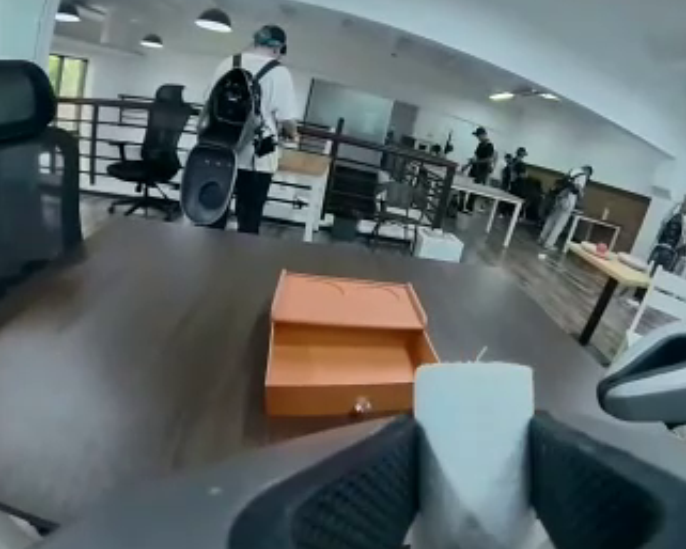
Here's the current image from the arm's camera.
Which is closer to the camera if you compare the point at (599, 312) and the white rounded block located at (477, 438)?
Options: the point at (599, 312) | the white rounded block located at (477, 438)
the white rounded block located at (477, 438)

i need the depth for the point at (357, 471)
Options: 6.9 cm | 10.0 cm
6.9 cm

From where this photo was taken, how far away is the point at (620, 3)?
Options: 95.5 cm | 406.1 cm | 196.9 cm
196.9 cm

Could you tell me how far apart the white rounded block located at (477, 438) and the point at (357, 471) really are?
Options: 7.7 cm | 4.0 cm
4.0 cm

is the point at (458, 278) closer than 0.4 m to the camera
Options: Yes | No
No

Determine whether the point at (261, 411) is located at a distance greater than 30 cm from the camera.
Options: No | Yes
Yes

